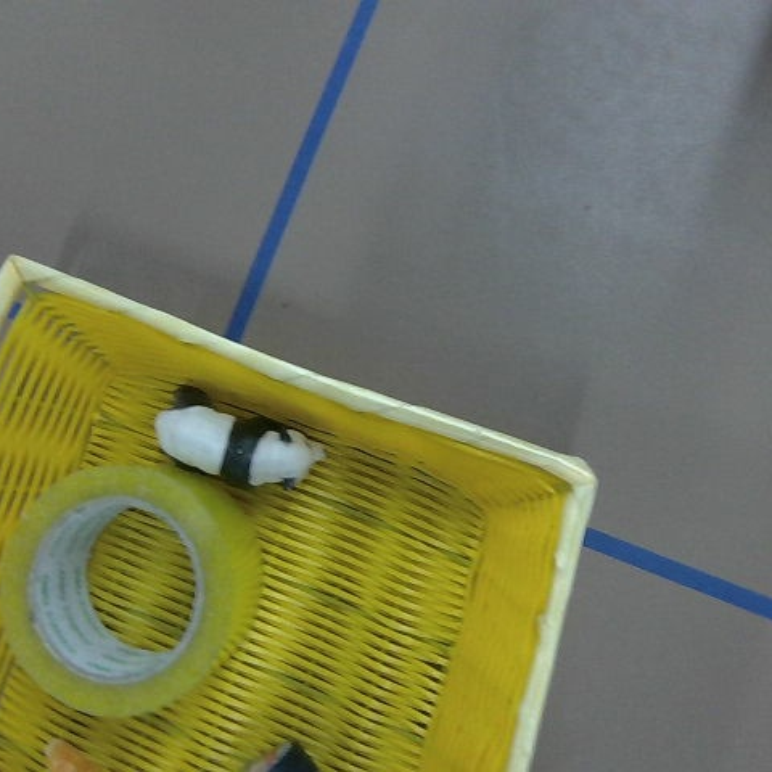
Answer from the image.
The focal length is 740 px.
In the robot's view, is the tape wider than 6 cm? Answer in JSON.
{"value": true}
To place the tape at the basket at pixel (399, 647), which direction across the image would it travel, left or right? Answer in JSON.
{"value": "right"}
